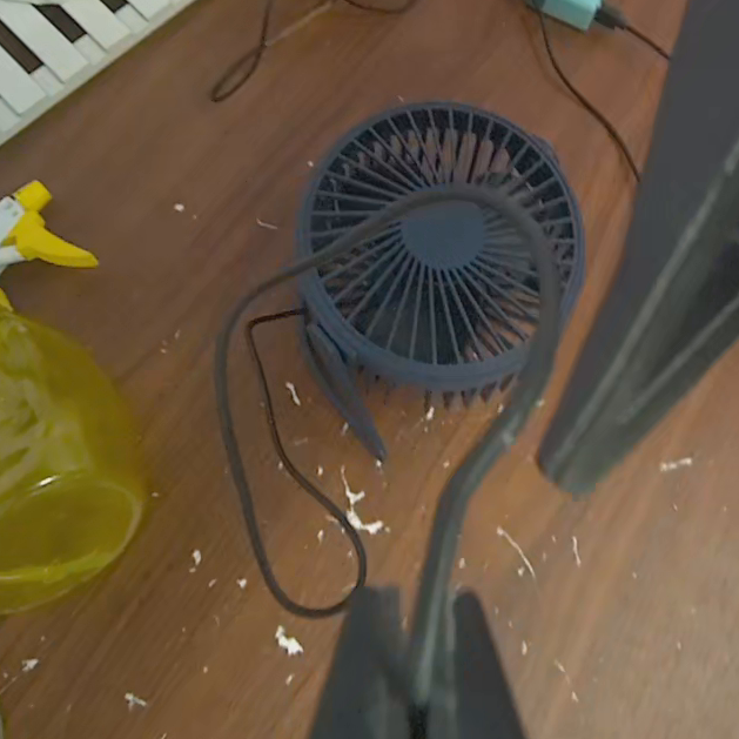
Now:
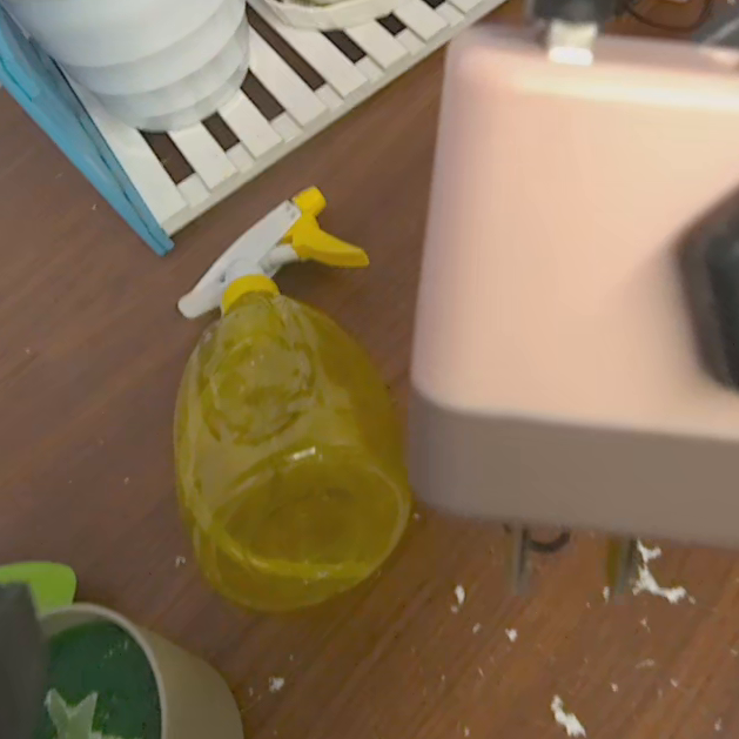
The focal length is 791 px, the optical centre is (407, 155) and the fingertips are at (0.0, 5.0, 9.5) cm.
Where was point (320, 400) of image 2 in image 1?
[49, 428]
